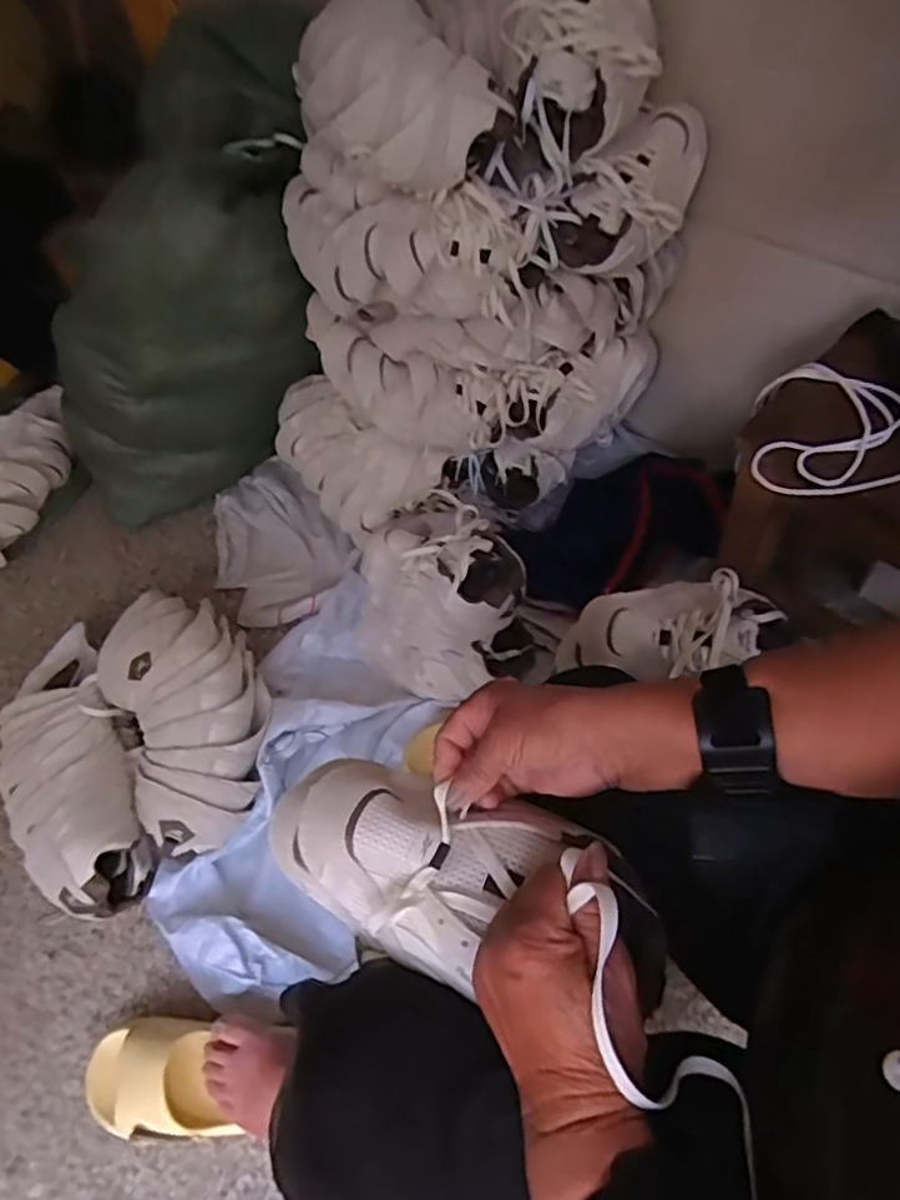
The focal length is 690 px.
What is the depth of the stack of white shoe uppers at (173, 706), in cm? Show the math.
Edges: (146, 592), (221, 846)
Actual size ≈ 35.1 cm
Size in pixels = sqrt((221 - 146)^2 + (846 - 592)^2) = 265 px
Depth = focal length * actual size / size in pixels = 690 * 35.1 / 265 = 91.4 cm
